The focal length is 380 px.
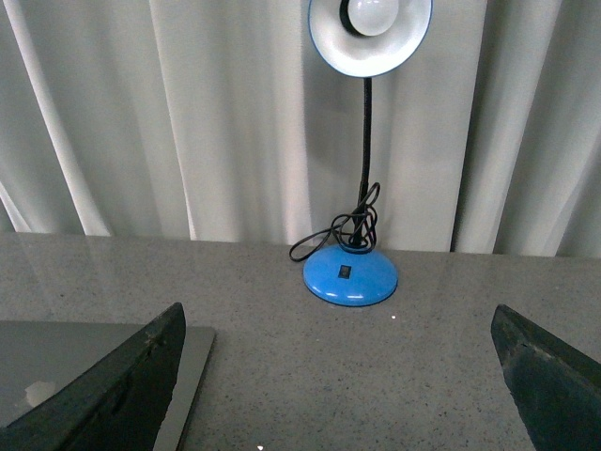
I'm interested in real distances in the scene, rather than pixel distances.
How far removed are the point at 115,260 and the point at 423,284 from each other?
0.479 meters

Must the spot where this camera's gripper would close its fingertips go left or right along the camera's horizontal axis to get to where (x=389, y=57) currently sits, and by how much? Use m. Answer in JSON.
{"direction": "right", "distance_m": 0.079}

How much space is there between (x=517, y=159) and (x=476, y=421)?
391 mm

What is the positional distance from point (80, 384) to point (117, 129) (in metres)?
0.611

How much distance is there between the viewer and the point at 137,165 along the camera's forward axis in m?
0.628

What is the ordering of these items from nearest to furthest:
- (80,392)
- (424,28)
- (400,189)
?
(80,392) < (424,28) < (400,189)

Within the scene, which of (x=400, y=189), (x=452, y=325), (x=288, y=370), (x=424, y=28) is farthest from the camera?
(x=400, y=189)

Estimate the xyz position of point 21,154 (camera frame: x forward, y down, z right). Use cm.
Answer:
(60.1, -12.3, -45.5)

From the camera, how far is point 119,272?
0.568 meters

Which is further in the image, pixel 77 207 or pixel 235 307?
pixel 77 207

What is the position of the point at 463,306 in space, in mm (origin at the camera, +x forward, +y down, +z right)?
(503, 104, 220)

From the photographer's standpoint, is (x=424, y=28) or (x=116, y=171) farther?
(x=116, y=171)

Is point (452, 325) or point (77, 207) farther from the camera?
point (77, 207)

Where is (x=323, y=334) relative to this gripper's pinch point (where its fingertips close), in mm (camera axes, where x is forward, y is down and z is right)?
(359, 105, 20)

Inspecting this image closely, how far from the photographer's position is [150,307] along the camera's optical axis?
499mm

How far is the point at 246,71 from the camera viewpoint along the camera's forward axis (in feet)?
1.743

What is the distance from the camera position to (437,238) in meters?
0.610

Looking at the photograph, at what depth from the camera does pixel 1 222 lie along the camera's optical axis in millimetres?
669

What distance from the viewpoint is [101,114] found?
0.575m

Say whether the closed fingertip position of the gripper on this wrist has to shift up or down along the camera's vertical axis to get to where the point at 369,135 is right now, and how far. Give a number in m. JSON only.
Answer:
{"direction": "up", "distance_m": 0.146}

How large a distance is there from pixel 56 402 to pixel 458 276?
1.878ft

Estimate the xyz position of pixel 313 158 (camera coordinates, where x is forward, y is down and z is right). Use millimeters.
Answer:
(555, -106, 18)

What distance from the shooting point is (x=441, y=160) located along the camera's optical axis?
1.763ft

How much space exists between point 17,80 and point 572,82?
78.1 centimetres

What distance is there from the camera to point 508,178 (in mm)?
543

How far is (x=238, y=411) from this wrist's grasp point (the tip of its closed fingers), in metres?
0.318

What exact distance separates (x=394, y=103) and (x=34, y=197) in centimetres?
61.4
